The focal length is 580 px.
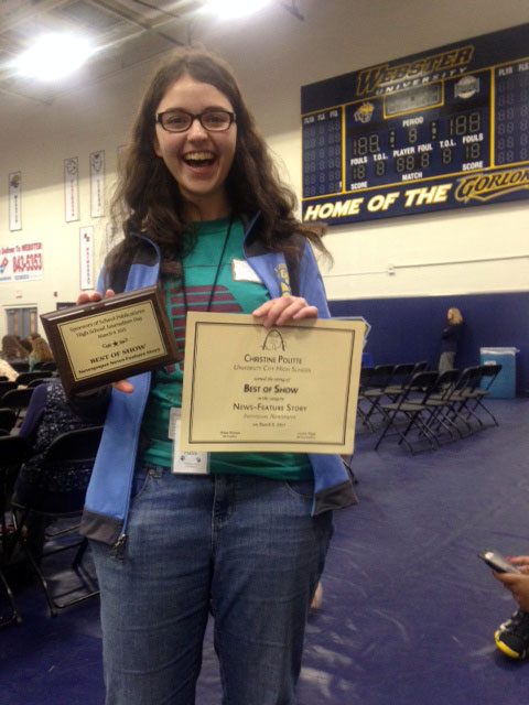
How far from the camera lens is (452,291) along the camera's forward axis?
10.3 metres

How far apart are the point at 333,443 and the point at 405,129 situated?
10.2m

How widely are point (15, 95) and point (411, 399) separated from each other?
12985 mm

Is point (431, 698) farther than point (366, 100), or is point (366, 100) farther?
point (366, 100)

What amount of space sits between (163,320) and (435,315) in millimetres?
10082

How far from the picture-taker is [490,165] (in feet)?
31.0

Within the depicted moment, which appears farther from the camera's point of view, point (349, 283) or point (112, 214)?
point (349, 283)

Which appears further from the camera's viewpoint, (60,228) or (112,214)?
(60,228)

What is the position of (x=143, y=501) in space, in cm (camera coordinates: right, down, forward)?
(-20, 25, 98)

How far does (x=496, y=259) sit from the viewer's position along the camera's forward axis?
976 centimetres

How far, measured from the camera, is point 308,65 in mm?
11320

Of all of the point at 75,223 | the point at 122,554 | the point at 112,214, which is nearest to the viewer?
the point at 122,554

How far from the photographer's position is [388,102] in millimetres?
10234

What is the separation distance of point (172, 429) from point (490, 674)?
192 cm

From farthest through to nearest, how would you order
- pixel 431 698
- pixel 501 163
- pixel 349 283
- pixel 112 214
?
1. pixel 349 283
2. pixel 501 163
3. pixel 431 698
4. pixel 112 214

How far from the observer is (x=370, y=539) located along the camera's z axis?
3.52 meters

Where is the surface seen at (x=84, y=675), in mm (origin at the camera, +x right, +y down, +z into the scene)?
(-683, 1225, 2209)

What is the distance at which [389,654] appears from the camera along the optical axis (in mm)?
2334

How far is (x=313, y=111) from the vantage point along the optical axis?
11125mm

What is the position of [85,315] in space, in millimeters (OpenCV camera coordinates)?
(-311, -64, 1014)

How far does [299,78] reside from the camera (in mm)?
11438

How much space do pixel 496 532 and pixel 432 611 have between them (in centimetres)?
116

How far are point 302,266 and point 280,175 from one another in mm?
298
